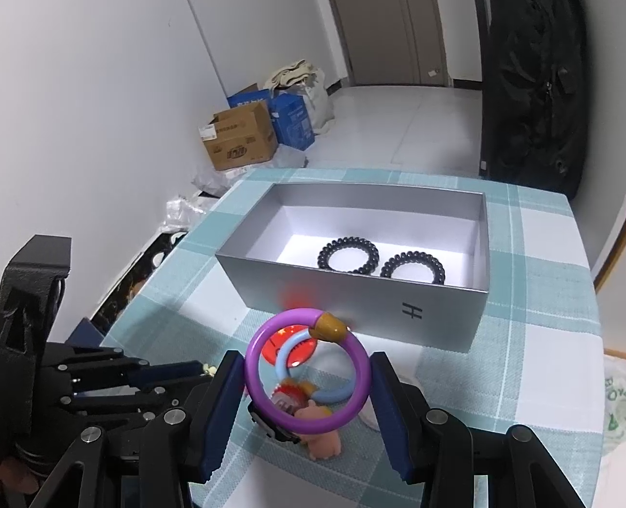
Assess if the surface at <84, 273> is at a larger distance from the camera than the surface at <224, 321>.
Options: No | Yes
Yes
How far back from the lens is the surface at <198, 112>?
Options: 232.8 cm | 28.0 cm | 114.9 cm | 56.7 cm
114.9 cm
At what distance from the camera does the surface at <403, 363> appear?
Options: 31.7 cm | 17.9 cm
17.9 cm
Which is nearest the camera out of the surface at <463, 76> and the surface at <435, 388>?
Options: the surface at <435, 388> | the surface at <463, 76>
the surface at <435, 388>
